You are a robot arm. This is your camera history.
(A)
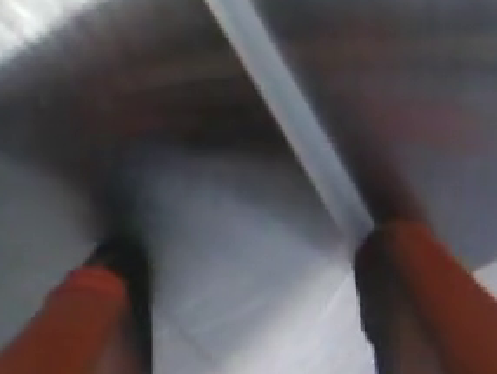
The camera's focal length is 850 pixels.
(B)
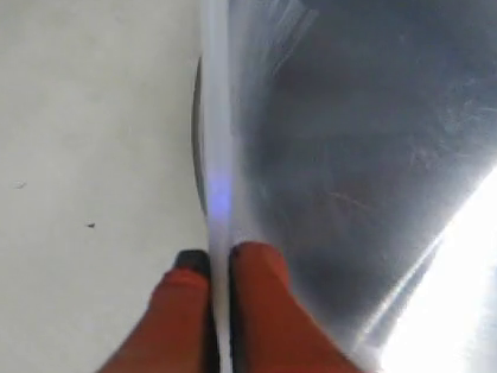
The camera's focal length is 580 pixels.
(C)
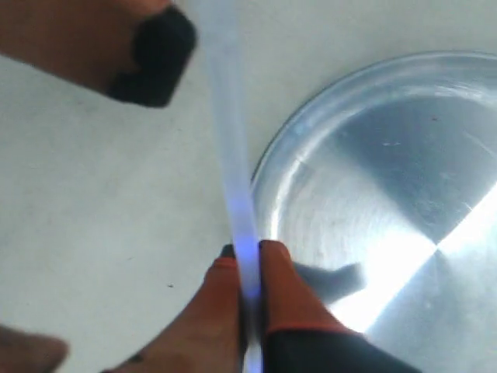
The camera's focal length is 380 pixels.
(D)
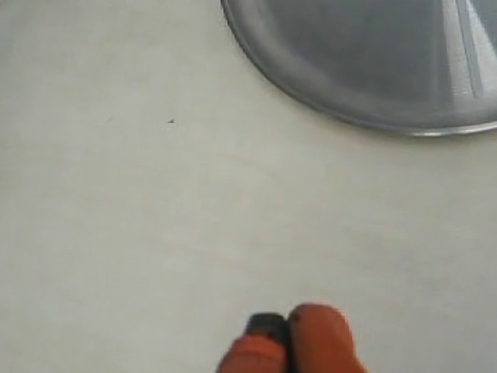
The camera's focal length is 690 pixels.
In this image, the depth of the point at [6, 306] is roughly 0.395 metres.
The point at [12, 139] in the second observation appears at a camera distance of 0.277 metres.
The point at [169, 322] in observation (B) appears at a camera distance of 0.088 metres.
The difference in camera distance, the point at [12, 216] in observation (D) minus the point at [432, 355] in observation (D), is 0.093 metres.
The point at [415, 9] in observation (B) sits 0.235 metres from the camera.
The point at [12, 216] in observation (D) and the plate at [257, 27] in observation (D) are 0.183 metres apart.
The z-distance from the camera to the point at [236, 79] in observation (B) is 0.247 metres.
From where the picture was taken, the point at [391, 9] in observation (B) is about 0.237 metres away.
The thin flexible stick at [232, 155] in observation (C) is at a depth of 0.299 metres.
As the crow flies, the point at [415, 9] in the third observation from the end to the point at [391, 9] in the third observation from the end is 0.009 metres.
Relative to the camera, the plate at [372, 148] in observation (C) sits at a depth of 0.274 metres.
